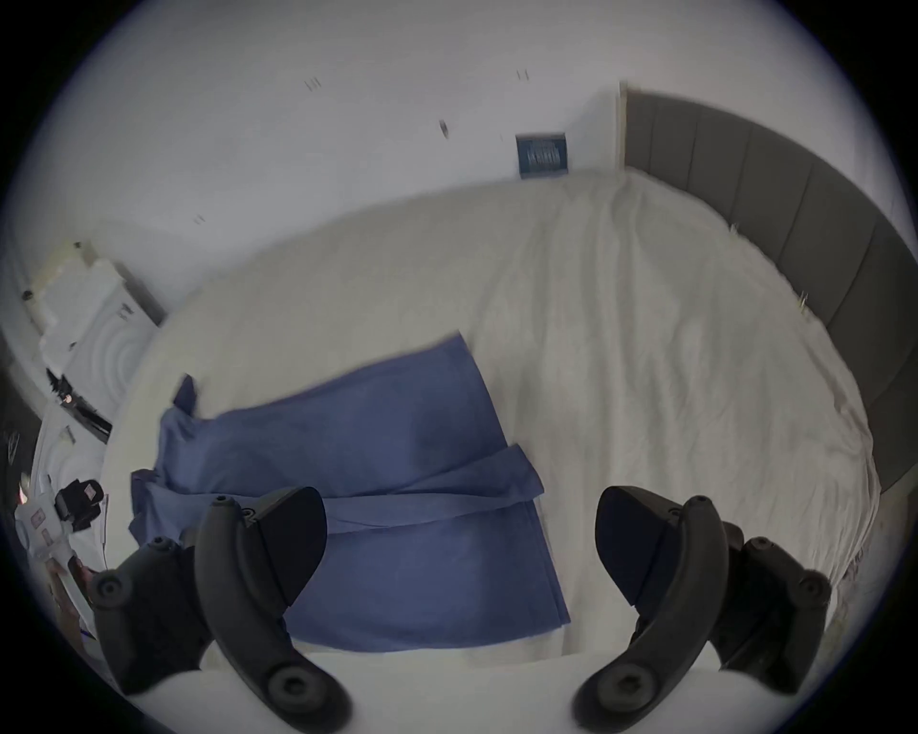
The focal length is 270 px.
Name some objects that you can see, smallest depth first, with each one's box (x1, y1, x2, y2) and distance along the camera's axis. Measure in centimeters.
- blue folded shirt: [130, 335, 569, 651]; 19.4 cm
- dark blue box: [516, 133, 568, 178]; 69.7 cm

